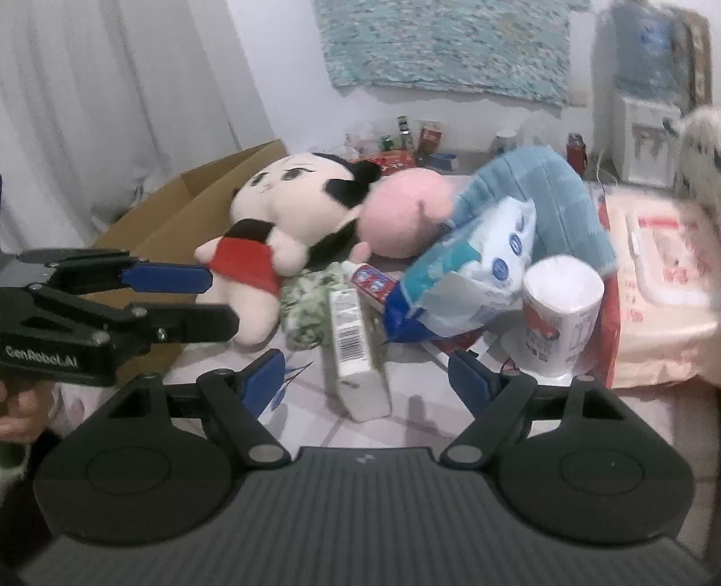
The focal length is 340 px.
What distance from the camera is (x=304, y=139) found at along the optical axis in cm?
160.7

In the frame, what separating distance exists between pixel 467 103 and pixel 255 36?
1.059m

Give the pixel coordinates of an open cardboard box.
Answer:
(180, 203)

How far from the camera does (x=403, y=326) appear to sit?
204 mm

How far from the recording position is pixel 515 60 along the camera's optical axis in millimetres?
1066

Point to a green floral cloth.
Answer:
(311,307)

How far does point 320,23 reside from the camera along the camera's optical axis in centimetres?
127.4

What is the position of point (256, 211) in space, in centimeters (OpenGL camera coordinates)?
(-10.5, 7.7, -31.3)

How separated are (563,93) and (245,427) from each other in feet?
5.172

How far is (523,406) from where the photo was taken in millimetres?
80

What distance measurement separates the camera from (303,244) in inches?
12.33

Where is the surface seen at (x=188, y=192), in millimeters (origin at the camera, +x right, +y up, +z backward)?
(-354, 197, -596)

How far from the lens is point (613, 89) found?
837 millimetres

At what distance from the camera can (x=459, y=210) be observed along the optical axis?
27.5 centimetres

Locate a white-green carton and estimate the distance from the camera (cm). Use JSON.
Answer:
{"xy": [355, 352], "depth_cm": 19.4}

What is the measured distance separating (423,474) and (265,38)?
5.956 ft

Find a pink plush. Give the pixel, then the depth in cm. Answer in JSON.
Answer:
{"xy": [405, 216], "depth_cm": 28.7}

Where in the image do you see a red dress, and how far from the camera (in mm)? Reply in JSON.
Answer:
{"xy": [245, 264], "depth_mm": 281}

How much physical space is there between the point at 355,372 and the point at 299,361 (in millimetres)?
96

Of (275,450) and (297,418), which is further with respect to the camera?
(297,418)

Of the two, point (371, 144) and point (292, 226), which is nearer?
point (292, 226)

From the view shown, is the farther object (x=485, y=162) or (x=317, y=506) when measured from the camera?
(x=485, y=162)

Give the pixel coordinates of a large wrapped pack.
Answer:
(663, 280)
